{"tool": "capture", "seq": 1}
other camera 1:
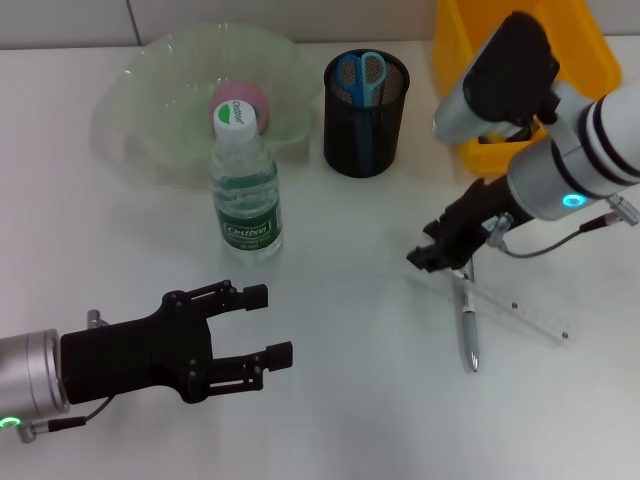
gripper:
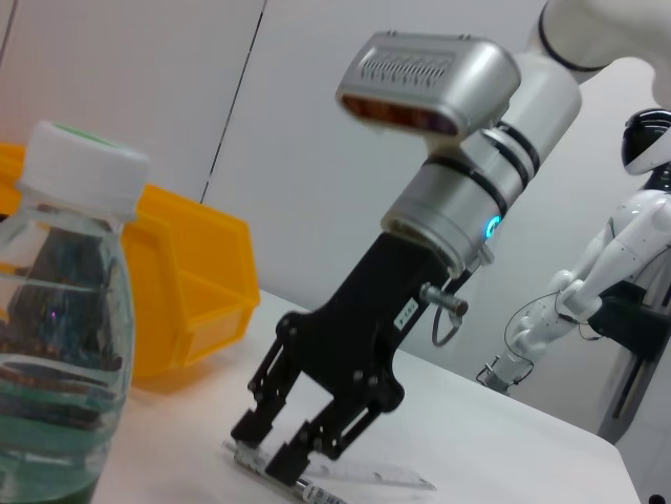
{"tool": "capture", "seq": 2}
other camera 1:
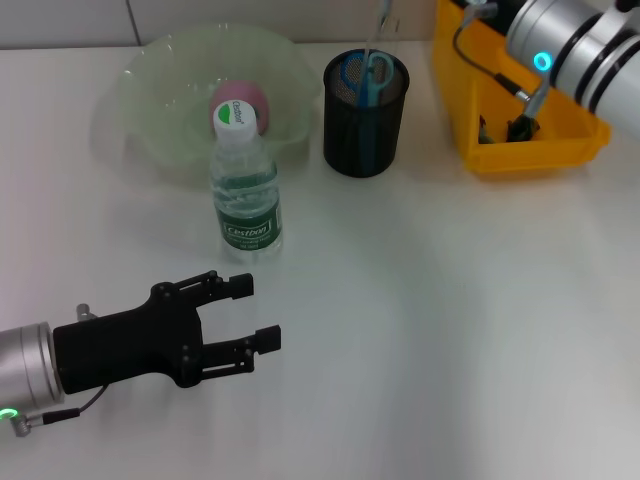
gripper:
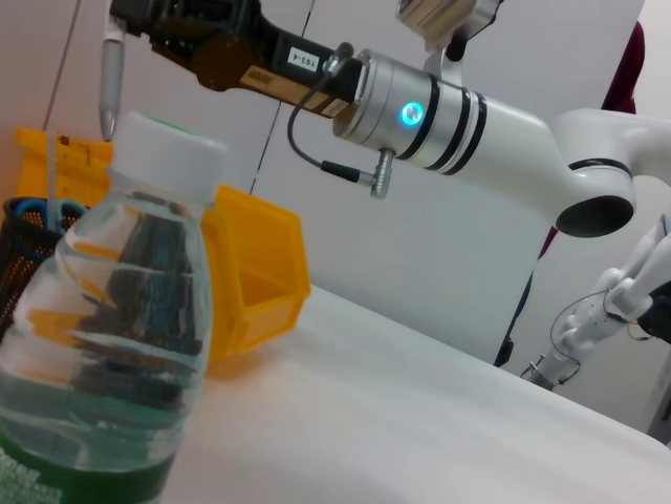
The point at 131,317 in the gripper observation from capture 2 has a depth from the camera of 0.177 m.
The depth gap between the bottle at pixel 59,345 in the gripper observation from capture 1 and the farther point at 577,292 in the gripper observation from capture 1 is 1.618 m.
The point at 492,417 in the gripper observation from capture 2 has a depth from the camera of 0.601 m.
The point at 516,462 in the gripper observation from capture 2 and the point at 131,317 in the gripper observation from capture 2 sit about 0.424 m from each other.
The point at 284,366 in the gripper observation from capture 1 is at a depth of 0.372 m.
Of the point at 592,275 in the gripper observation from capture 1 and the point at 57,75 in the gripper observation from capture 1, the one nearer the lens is the point at 57,75 in the gripper observation from capture 1.
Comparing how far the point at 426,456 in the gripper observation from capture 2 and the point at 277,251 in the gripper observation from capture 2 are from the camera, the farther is the point at 277,251 in the gripper observation from capture 2.
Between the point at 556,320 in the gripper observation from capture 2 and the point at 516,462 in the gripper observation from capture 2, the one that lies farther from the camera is the point at 556,320 in the gripper observation from capture 2.
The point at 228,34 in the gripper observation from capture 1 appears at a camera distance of 0.797 m.
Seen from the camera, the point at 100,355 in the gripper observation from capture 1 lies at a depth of 0.178 m.
